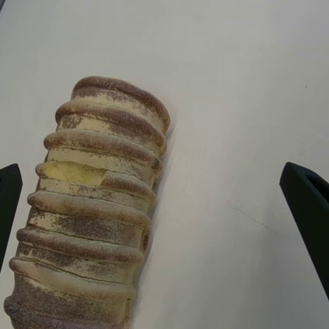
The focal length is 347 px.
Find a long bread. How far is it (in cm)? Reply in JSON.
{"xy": [94, 217], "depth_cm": 16.4}
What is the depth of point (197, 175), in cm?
20.7
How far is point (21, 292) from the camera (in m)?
0.167
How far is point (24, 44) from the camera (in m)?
0.253
